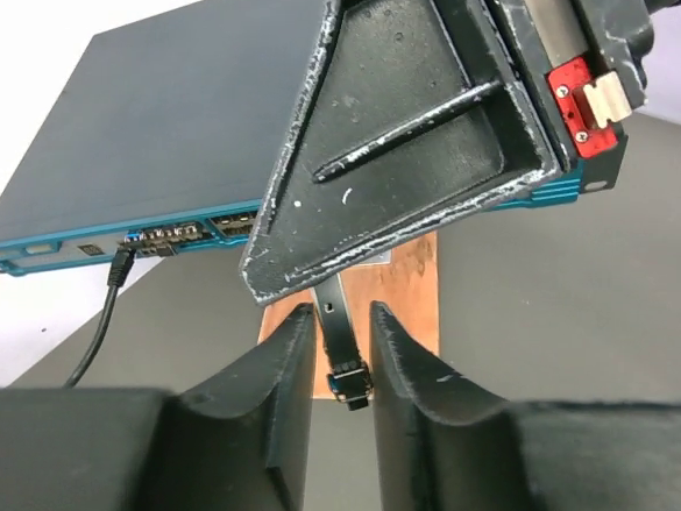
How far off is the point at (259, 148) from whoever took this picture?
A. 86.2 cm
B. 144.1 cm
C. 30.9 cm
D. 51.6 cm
C
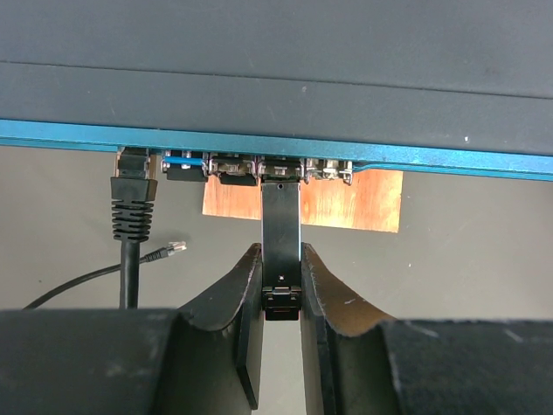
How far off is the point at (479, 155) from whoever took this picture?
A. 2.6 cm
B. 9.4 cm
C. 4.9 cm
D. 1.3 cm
B
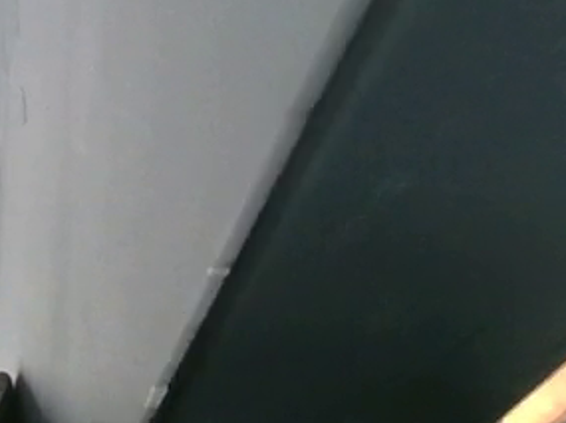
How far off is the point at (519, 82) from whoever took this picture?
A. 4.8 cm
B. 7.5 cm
A
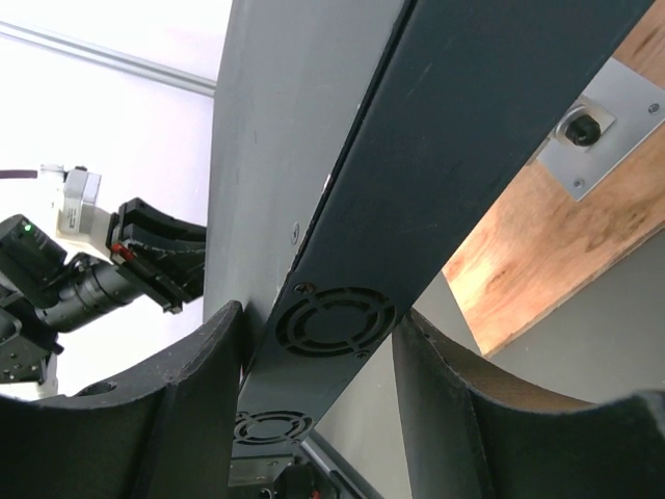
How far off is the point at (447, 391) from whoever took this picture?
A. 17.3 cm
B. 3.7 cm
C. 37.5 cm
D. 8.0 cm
D
